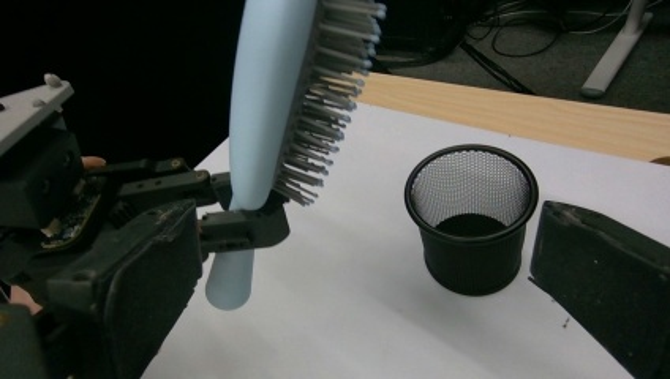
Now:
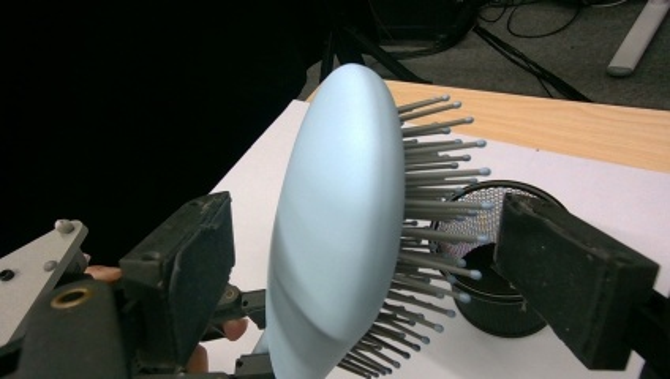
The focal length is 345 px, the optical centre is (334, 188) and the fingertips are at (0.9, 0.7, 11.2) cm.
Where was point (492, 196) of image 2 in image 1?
[469, 161]
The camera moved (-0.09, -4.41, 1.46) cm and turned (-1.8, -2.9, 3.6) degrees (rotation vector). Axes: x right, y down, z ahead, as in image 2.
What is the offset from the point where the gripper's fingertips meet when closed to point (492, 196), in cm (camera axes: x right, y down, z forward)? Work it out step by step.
In image 1: (469, 161)
Lens distortion: small
With the camera's turn undone = (469, 161) rotated by (1.8, 2.9, -3.6) degrees = (488, 140)
Parallax in y = 140 − 196 = -56 px
Pixels from centre = 140 − 188 = -48 px
Depth = (focal length × move down − pixels from centre × move ahead) ÷ parallax = (345 × (-4.41) − (-48) × 1.46) ÷ (-56) = (-1521.45 − (-70.08)) ÷ (-56) = -1451.37 ÷ (-56) = 25.9 cm
Right of the camera = (x − centre x) × depth ÷ focal length = (492 − 334) × 25.9 ÷ 345 = 11.9 cm
Down from the camera = (y − centre y) × depth ÷ focal length = (196 − 188) × 25.9 ÷ 345 = 0.6 cm
Offset = (right, down, depth) − fingertips = (11.9, 0.6, 25.9) − (0.9, 0.7, 11.2) = (11.0, -0.1, 14.7) cm
If I closed now, would that point be between the fingertips? no
